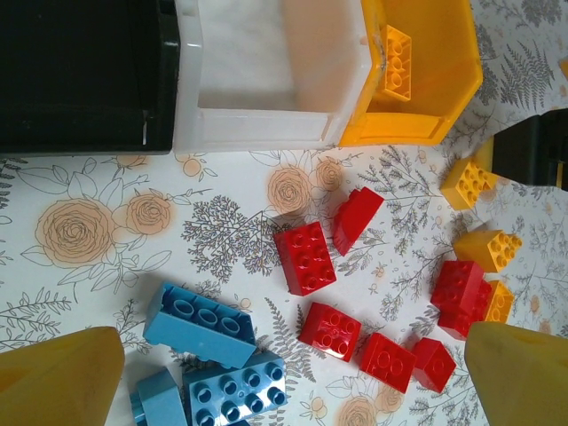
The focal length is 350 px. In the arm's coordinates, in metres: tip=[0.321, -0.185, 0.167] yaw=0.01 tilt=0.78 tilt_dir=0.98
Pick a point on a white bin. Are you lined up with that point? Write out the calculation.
White bin: pixel (275, 70)
Going straight down, the gripper lands at: (186, 303)
Error right in the image: about 0.065 m
Error up in the image: about 0.177 m
Image right, in the arm's axes = (cos(yaw), sin(yaw)) = (cos(0.01), sin(0.01)) = (1.000, 0.010)
Image up, in the arm's axes = (-sin(yaw), cos(yaw)) = (-0.010, 1.000)
Move = error right * image right + error up * image up = 0.065 * (1.000, 0.010) + 0.177 * (-0.010, 1.000) = (0.063, 0.178) m
Goal = tip + move = (0.321, -0.185) + (0.063, 0.178) = (0.384, -0.007) m
Distance to move = sqrt(0.063^2 + 0.178^2) = 0.189 m
Lined up (within 0.02 m)? 0.189 >= 0.02, so no
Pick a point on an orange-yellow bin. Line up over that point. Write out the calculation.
Orange-yellow bin: pixel (440, 28)
Going straight down, the gripper lands at: (186, 303)
Error right in the image: about 0.197 m
Error up in the image: about 0.224 m
Image right, in the arm's axes = (cos(yaw), sin(yaw)) = (cos(0.01), sin(0.01)) = (1.000, 0.010)
Image up, in the arm's axes = (-sin(yaw), cos(yaw)) = (-0.010, 1.000)
Move = error right * image right + error up * image up = 0.197 * (1.000, 0.010) + 0.224 * (-0.010, 1.000) = (0.195, 0.226) m
Goal = tip + move = (0.321, -0.185) + (0.195, 0.226) = (0.516, 0.041) m
Distance to move = sqrt(0.195^2 + 0.226^2) = 0.298 m
Lined up to begin with (within 0.02 m)? 0.298 >= 0.02, so no
